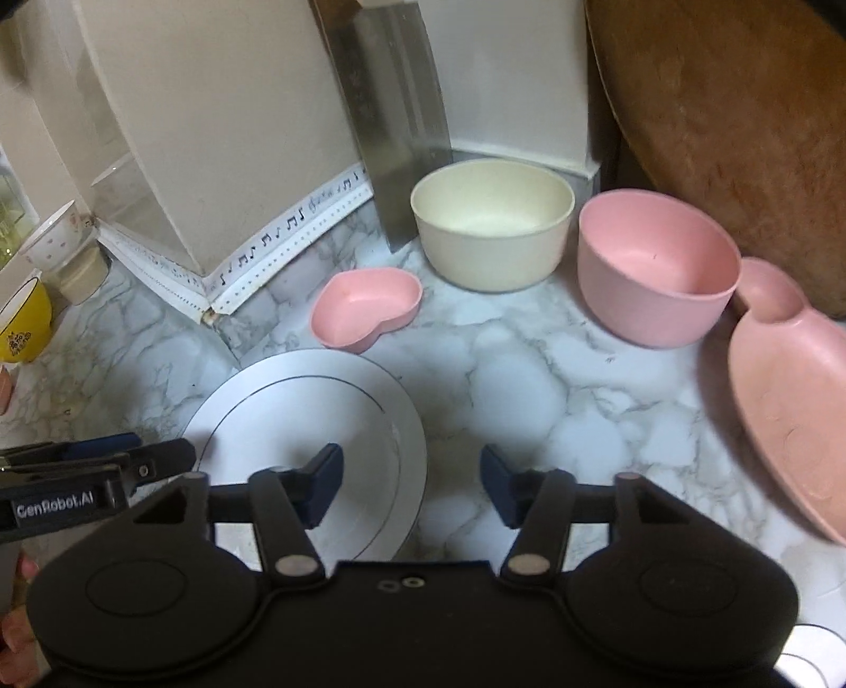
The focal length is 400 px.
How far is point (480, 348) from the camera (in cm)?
24.4
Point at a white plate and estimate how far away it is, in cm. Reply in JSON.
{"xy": [296, 403], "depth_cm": 23.7}
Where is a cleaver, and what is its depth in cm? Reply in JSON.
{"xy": [392, 122], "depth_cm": 25.6}
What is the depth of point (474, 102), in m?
0.275
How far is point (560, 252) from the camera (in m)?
0.243
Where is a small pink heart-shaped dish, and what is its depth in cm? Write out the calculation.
Location: (365, 307)
Endpoints: (313, 334), (413, 274)
Apparent size = sqrt((413 - 313)**2 + (334 - 274)**2) = 117 px
Physical size ~ 7.8 cm
Depth = focal length * physical size / apparent size = 400 * 7.8 / 117 = 26.7 cm
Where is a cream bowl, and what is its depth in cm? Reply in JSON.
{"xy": [492, 223], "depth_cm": 31.1}
